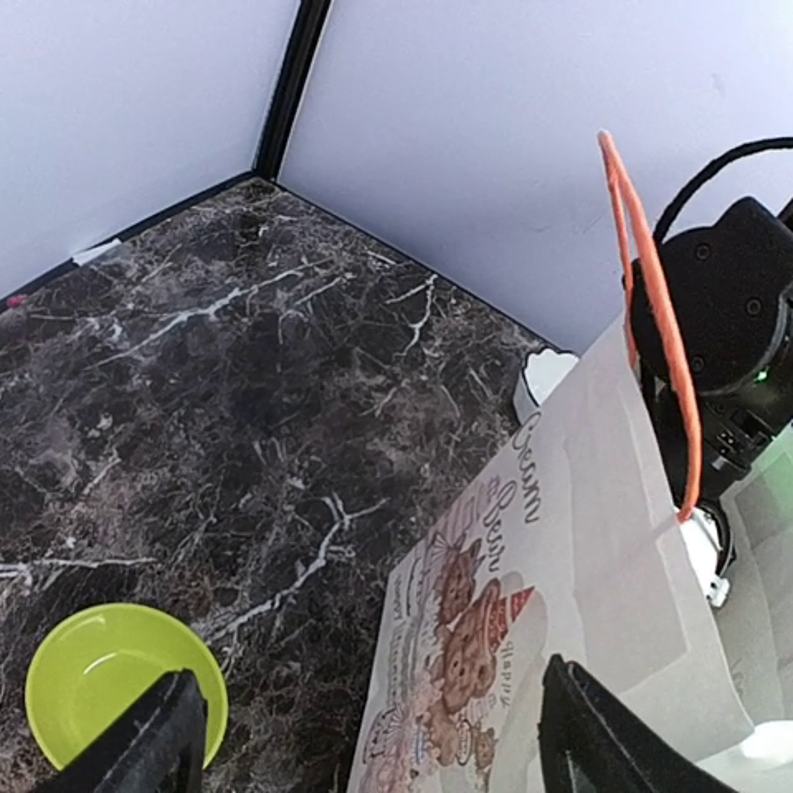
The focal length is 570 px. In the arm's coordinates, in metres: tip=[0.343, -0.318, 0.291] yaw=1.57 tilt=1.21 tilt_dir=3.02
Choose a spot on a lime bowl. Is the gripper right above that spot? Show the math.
Lime bowl: at (111, 651)
Spot straight below the gripper: (228, 790)
Offset right in the picture: about -0.081 m
Offset up in the picture: about 0.073 m
Picture right, in the arm's axes = (cos(yaw), sin(yaw)) = (cos(1.57), sin(1.57)) = (0.001, 1.000)
Picture up, in the arm's axes = (-sin(yaw), cos(yaw)) = (-1.000, 0.001)
Move = offset right * picture right + offset up * picture up = -0.081 * (0.001, 1.000) + 0.073 * (-1.000, 0.001) = (-0.073, -0.081) m
Goal = tip + move = (0.343, -0.318) + (-0.073, -0.081) = (0.270, -0.399) m
Distance to move = sqrt((-0.073)^2 + (-0.081)^2) = 0.109 m
Lined up (within 0.02 m)? 0.109 >= 0.02, so no
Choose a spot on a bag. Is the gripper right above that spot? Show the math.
Bag: at (559, 552)
Spot straight below the gripper: (228, 790)
Offset right in the picture: about 0.096 m
Offset up in the picture: about 0.074 m
Picture right, in the arm's axes = (cos(yaw), sin(yaw)) = (cos(1.57), sin(1.57)) = (0.001, 1.000)
Picture up, in the arm's axes = (-sin(yaw), cos(yaw)) = (-1.000, 0.001)
Move = offset right * picture right + offset up * picture up = 0.096 * (0.001, 1.000) + 0.074 * (-1.000, 0.001) = (-0.074, 0.096) m
Goal = tip + move = (0.343, -0.318) + (-0.074, 0.096) = (0.269, -0.222) m
Distance to move = sqrt((-0.074)^2 + 0.096^2) = 0.121 m
Lined up (within 0.02 m)? 0.121 >= 0.02, so no
